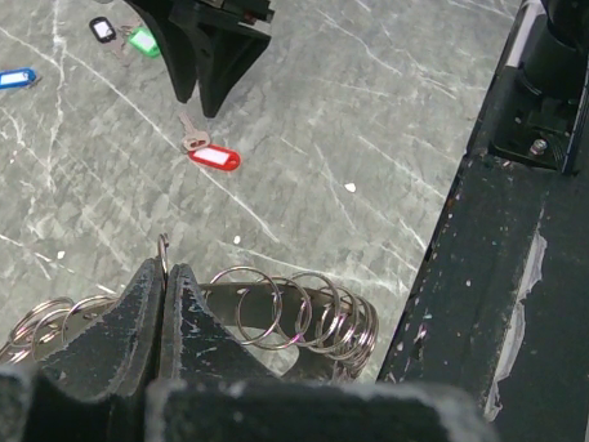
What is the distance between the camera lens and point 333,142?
0.507 metres

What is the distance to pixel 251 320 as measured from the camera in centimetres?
40.4

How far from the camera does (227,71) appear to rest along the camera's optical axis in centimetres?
42.8

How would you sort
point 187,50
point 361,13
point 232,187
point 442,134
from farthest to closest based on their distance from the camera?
point 361,13 → point 442,134 → point 232,187 → point 187,50

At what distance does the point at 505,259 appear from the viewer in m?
0.445

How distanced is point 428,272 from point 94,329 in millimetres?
369

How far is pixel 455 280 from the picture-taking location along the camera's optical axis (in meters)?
0.434

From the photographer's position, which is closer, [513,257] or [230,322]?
[230,322]

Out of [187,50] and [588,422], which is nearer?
[588,422]

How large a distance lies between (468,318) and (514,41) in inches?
12.52

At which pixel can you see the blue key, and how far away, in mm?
(13, 79), 535 mm

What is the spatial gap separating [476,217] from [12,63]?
48.1cm

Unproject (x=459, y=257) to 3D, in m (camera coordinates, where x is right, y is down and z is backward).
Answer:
(0.120, 0.027, -0.446)

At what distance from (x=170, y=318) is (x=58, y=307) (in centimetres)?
34.2

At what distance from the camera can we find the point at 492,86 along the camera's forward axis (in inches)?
22.08

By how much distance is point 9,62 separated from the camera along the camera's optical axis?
55.5cm

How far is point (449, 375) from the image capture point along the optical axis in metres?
0.392

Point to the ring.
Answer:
[163, 249]

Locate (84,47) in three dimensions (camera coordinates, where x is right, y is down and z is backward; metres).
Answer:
(-0.229, -0.190, -0.573)
